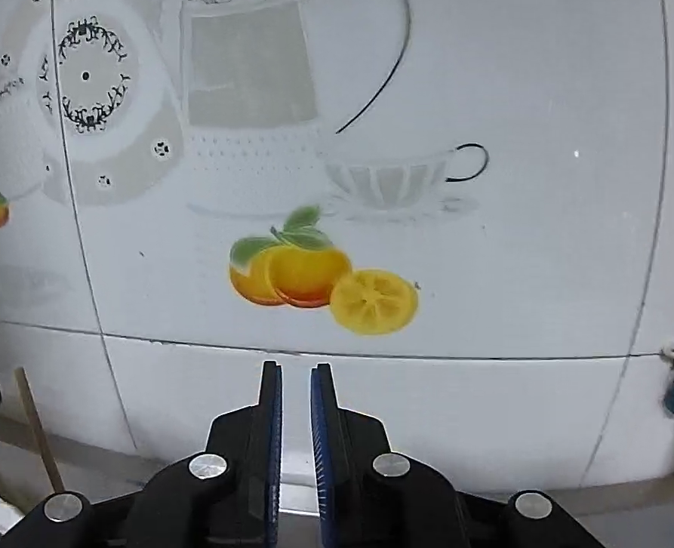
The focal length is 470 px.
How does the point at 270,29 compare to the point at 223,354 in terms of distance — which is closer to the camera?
the point at 270,29

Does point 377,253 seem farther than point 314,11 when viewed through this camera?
Yes

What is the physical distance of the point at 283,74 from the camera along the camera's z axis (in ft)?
0.666

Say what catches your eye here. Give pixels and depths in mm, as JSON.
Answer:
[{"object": "upright stick", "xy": [40, 442], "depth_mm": 218}, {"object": "white tiled wall", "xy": [518, 87], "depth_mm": 191}]

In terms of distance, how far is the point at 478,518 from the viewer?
7.3 centimetres

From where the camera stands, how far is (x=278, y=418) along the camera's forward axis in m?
0.099

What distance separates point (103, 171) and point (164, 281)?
0.073m

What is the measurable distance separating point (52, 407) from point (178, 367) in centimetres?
14.7

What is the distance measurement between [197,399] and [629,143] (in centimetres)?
29.4

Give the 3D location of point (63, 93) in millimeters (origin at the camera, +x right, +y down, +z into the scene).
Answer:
(-154, -104, 217)

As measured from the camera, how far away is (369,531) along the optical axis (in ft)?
0.227

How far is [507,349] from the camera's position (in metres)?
0.242

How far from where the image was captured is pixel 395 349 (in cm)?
25.1

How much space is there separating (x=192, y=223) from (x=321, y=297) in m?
0.079

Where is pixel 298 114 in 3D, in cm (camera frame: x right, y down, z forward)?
(-1.7, -7.5, 21.0)

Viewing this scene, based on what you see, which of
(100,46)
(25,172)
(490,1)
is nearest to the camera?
(490,1)

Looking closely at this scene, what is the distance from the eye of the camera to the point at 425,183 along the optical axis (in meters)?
0.215

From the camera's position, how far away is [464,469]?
279 millimetres
